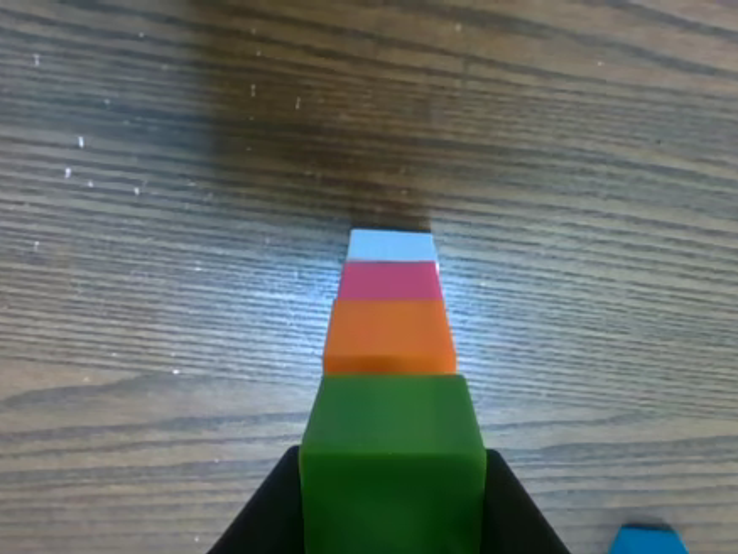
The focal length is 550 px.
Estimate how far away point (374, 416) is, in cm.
9.1
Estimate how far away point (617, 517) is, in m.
0.23
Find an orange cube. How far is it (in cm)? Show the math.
Pixel: (389, 335)
Endpoints: (328, 336), (451, 336)
Size in pixels = 451 − 328 = 123 px
True size ≈ 2.6 cm
Depth = focal length × true size ÷ size in pixels = 550 × 2.6 ÷ 123 = 11.6 cm
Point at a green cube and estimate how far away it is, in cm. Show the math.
Pixel: (394, 453)
Endpoints: (303, 486), (483, 486)
Size in pixels = 483 − 303 = 180 px
True size ≈ 2.7 cm
Depth = focal length × true size ÷ size in pixels = 550 × 2.7 ÷ 180 = 8.2 cm
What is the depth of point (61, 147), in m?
0.16
